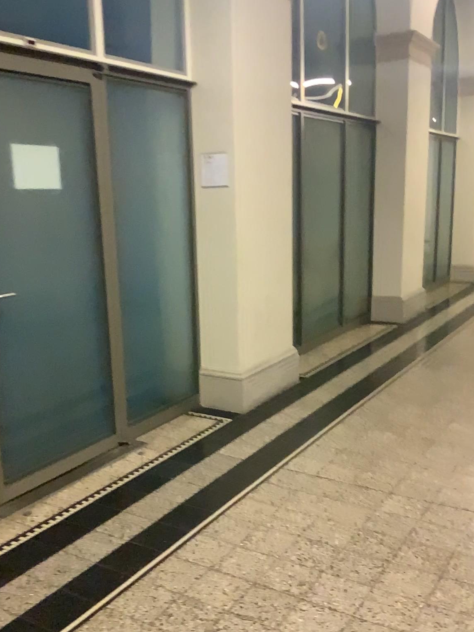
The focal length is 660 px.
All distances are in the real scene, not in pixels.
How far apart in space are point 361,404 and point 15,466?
2.33 meters

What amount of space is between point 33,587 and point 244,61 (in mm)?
3401

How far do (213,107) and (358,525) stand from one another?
2.69 meters

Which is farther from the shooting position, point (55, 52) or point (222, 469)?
point (222, 469)

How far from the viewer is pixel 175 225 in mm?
4532

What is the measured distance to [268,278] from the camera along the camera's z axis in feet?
15.8

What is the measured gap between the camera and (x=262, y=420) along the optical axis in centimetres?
434

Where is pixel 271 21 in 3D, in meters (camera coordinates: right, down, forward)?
(0.24, -2.02, 4.56)

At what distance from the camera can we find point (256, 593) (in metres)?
2.45

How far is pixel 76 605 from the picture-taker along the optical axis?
239cm

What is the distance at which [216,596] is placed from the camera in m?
2.44

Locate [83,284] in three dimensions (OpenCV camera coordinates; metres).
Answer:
(-0.86, -0.18, 3.68)

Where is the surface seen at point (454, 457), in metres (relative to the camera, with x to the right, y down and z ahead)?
(1.21, 0.79, 3.67)

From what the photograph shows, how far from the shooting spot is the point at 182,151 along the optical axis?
4.45 m

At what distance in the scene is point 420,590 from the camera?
2.45m

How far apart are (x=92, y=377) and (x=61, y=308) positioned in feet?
1.57

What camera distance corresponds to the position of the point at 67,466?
11.9 feet

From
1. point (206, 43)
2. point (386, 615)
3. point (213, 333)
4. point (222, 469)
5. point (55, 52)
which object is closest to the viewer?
point (386, 615)

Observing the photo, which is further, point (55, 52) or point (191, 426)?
point (191, 426)

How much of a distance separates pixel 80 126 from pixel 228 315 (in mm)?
1591

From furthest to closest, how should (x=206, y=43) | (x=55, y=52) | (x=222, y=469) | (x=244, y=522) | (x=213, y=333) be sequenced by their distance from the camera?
(x=213, y=333)
(x=206, y=43)
(x=222, y=469)
(x=55, y=52)
(x=244, y=522)

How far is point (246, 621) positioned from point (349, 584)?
17.6 inches

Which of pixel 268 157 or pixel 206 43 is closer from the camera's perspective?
pixel 206 43
